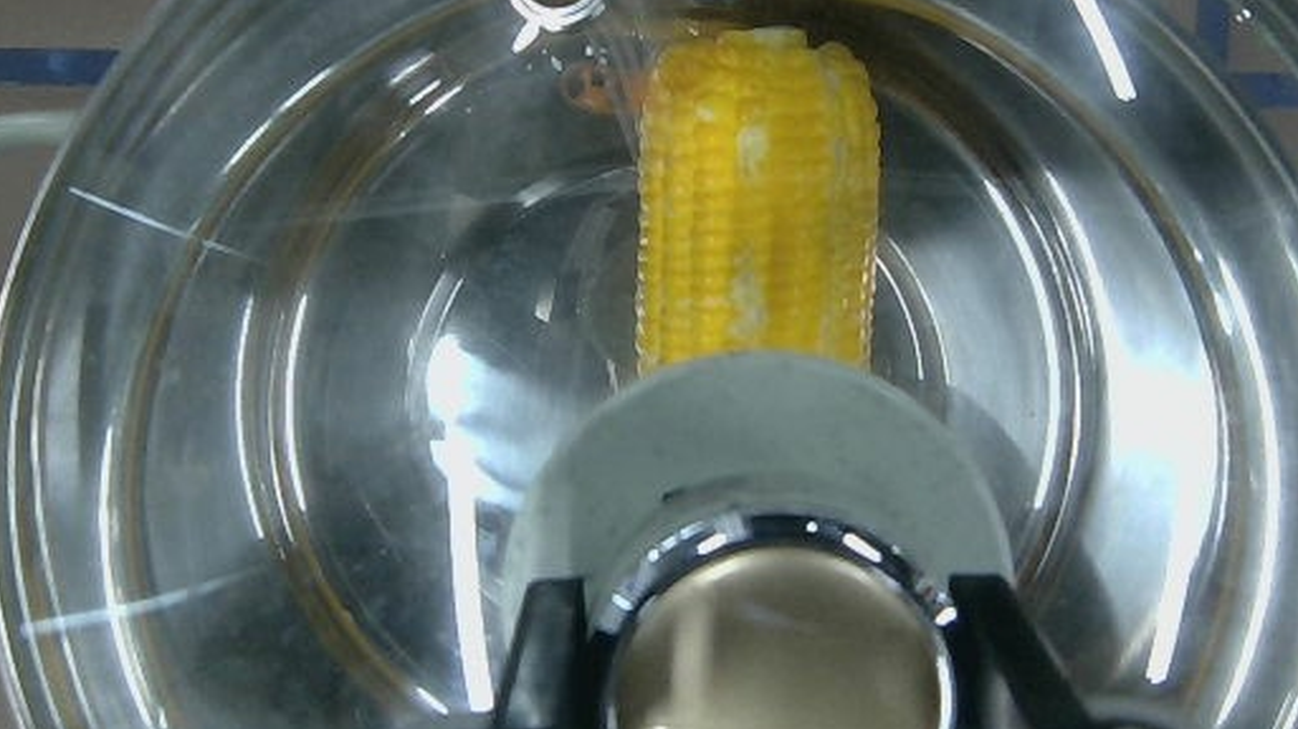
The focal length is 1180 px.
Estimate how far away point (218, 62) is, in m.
0.200
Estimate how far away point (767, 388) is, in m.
0.163
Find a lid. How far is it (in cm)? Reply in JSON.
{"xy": [322, 305], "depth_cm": 26.4}
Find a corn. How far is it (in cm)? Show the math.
Pixel: (760, 140)
Edge pixels: (641, 199), (876, 199)
Size in pixels = 876 - 641 = 235 px
Real size ≈ 4.9 cm
Distance from the camera = focal length · real size / size in pixels = 1180 · 4.9 / 235 = 24.6 cm
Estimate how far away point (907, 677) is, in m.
0.136
